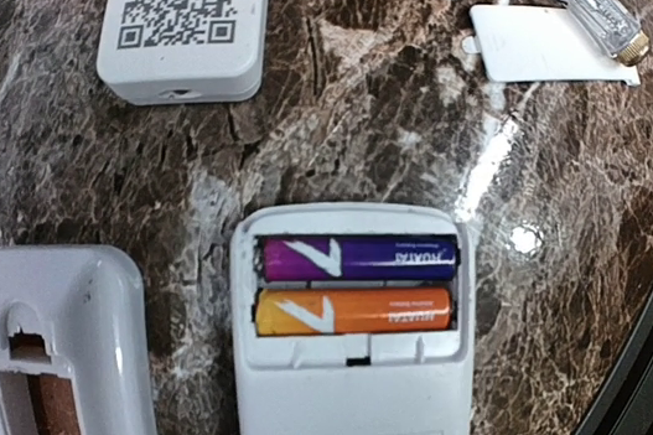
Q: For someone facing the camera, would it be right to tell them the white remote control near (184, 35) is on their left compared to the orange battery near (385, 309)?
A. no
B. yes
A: A
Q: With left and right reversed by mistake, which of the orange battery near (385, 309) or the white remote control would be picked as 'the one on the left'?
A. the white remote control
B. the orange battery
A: B
